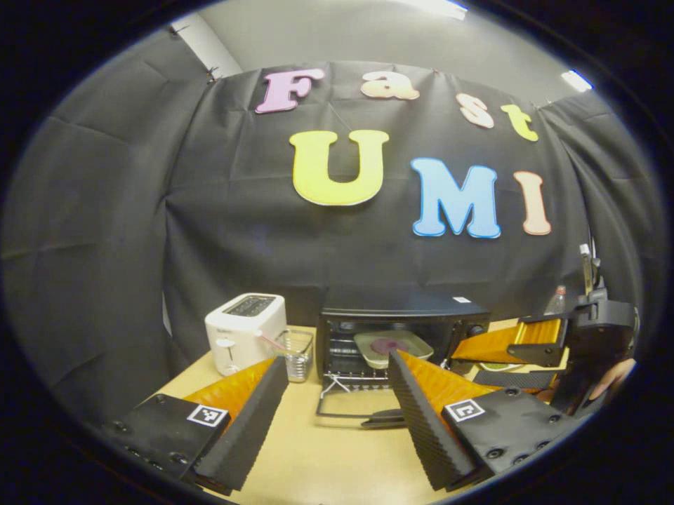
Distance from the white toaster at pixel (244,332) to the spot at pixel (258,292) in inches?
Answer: 15.2
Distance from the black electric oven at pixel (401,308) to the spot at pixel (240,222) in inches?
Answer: 23.9
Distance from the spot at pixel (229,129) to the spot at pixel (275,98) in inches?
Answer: 10.8
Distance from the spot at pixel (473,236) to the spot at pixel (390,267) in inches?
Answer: 13.6
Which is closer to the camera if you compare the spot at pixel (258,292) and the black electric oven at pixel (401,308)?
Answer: black electric oven at pixel (401,308)
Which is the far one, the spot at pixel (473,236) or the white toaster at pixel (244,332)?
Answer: spot at pixel (473,236)
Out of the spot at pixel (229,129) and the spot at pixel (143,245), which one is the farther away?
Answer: spot at pixel (229,129)
